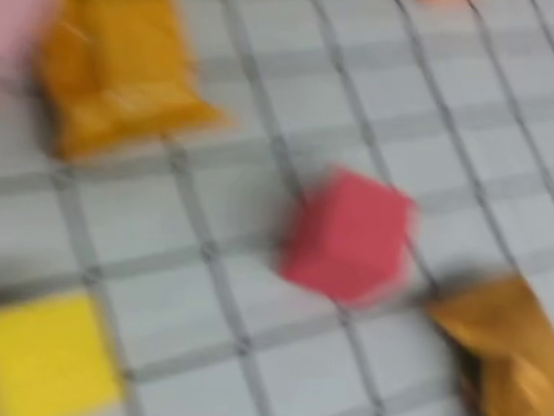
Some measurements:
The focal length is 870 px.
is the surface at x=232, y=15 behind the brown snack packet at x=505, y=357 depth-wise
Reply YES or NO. YES
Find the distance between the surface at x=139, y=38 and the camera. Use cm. 32.2 centimetres
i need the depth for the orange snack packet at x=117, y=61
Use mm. 312 millimetres
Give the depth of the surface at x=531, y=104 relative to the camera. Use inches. 17.9 inches
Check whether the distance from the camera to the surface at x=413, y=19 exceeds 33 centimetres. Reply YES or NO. YES
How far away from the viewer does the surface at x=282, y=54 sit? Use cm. 39.5 centimetres
